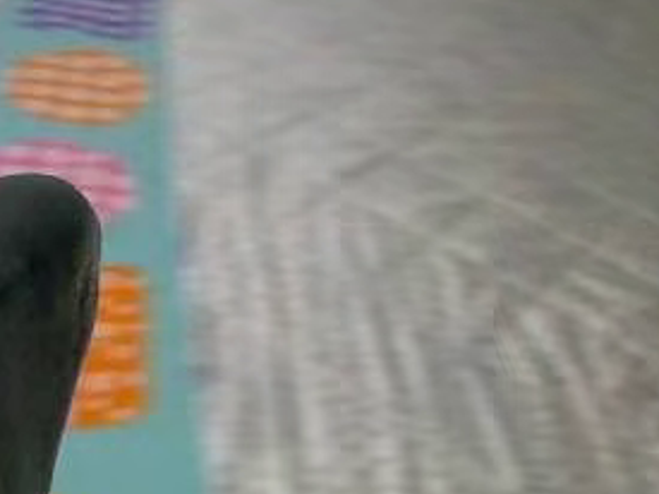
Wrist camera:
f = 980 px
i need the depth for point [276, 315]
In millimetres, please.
644 millimetres
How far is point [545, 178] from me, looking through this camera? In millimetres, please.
863 millimetres
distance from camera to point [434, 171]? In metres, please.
0.836 metres
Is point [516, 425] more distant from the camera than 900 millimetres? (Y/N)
N
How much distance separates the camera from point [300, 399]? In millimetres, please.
588 millimetres
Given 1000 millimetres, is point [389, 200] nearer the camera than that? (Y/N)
Y
